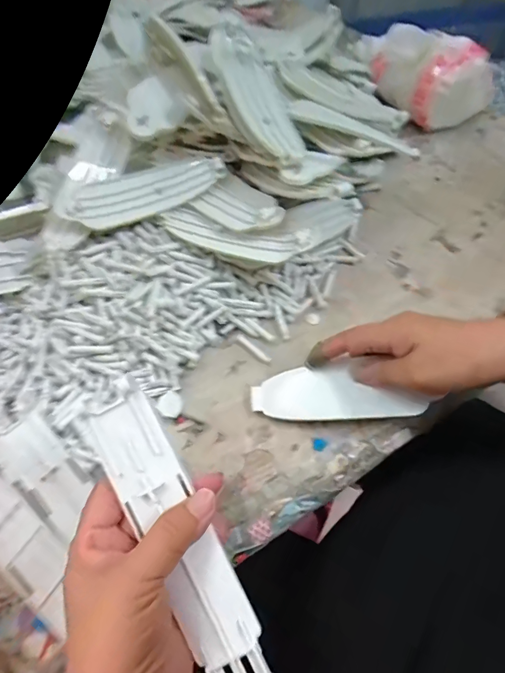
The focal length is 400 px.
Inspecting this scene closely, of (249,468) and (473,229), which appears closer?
(249,468)

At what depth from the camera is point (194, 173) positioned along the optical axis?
396 mm

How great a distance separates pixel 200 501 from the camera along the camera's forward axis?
21.5 cm

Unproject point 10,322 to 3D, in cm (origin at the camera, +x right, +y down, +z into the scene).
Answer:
(-22.8, -1.4, 37.6)

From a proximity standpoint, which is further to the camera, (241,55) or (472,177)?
(472,177)

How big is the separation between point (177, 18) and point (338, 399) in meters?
0.798

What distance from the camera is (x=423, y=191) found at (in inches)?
19.50

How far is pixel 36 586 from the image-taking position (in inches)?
11.18

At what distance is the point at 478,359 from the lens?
25.9 cm

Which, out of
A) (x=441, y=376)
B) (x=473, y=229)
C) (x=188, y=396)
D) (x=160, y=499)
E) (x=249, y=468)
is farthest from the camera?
(x=473, y=229)

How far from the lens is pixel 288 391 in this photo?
341mm

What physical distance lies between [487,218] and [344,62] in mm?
278

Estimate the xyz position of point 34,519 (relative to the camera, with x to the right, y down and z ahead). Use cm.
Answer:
(-16.4, 13.7, 29.9)

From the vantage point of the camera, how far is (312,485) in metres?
0.318

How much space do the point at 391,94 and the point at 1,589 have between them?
751mm

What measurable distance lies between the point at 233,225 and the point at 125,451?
0.771 ft

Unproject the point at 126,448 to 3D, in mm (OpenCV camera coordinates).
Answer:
(-71, 63, 224)

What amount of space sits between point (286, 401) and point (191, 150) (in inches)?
10.93

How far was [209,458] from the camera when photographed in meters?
0.328

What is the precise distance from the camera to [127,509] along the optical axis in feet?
0.737

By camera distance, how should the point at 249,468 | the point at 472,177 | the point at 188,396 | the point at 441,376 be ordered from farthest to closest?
1. the point at 472,177
2. the point at 188,396
3. the point at 249,468
4. the point at 441,376

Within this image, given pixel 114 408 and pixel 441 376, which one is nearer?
pixel 114 408

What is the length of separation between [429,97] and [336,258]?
1.041 ft
